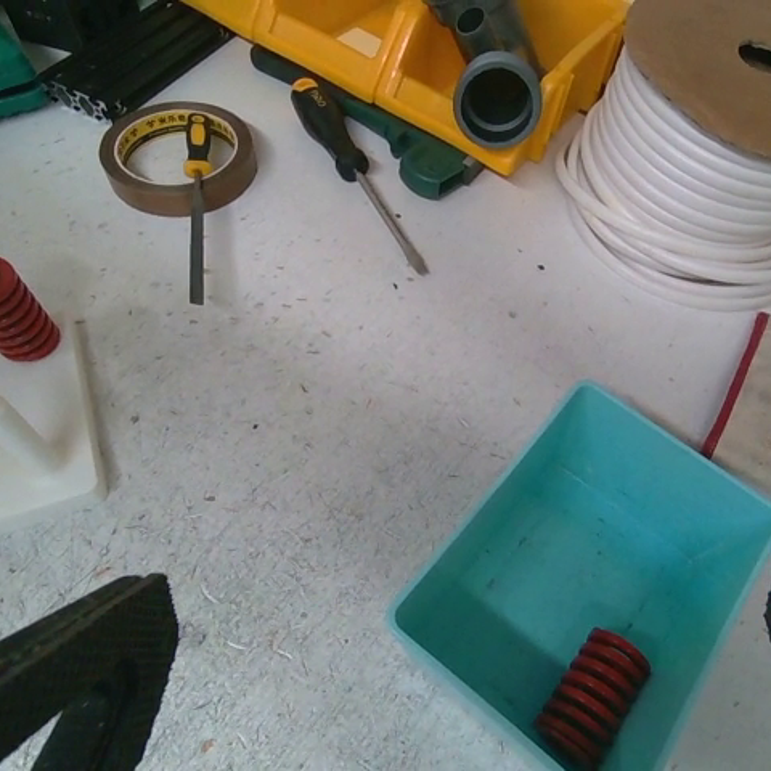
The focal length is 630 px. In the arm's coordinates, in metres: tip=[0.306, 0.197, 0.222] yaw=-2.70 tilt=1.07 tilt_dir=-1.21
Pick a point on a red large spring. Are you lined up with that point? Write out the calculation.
Red large spring: at (7, 314)
Spot straight below the gripper: (395, 730)
Offset right in the picture ~ -0.200 m
Offset up in the picture ~ 0.165 m
Picture right, in the arm's axes = (cos(yaw), sin(yaw)) = (cos(-2.70), sin(-2.70)) = (-0.904, -0.427)
Picture up, in the arm's axes = (-sin(yaw), cos(yaw)) = (0.427, -0.904)
Move = offset right * picture right + offset up * picture up = -0.200 * (-0.904, -0.427) + 0.165 * (0.427, -0.904) = (0.251, -0.064) m
Goal = tip + move = (0.306, 0.197) + (0.251, -0.064) = (0.557, 0.133) m
Distance to move = sqrt(0.251**2 + (-0.064)**2) = 0.259 m
Lined up (within 0.02 m)? 0.259 >= 0.02, so no
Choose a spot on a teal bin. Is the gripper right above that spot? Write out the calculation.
Teal bin: at (614, 530)
Spot straight below the gripper: (395, 730)
Offset right in the picture ~ 0.110 m
Offset up in the picture ~ 0.094 m
Picture right, in the arm's axes = (cos(yaw), sin(yaw)) = (cos(-2.70), sin(-2.70)) = (-0.904, -0.427)
Picture up, in the arm's axes = (-sin(yaw), cos(yaw)) = (0.427, -0.904)
Move = offset right * picture right + offset up * picture up = 0.110 * (-0.904, -0.427) + 0.094 * (0.427, -0.904) = (-0.059, -0.132) m
Goal = tip + move = (0.306, 0.197) + (-0.059, -0.132) = (0.247, 0.065) m
Distance to move = sqrt((-0.059)**2 + (-0.132)**2) = 0.145 m
Lined up (within 0.02 m)? 0.145 >= 0.02, so no
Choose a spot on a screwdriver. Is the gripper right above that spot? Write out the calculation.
Screwdriver: at (322, 116)
Spot straight below the gripper: (395, 730)
Offset right in the picture ~ -0.079 m
Offset up in the picture ~ 0.383 m
Picture right, in the arm's axes = (cos(yaw), sin(yaw)) = (cos(-2.70), sin(-2.70)) = (-0.904, -0.427)
Picture up, in the arm's axes = (-sin(yaw), cos(yaw)) = (0.427, -0.904)
Move = offset right * picture right + offset up * picture up = -0.079 * (-0.904, -0.427) + 0.383 * (0.427, -0.904) = (0.235, -0.312) m
Goal = tip + move = (0.306, 0.197) + (0.235, -0.312) = (0.541, -0.115) m
Distance to move = sqrt(0.235**2 + (-0.312)**2) = 0.391 m
Lined up (within 0.02 m)? 0.391 >= 0.02, so no
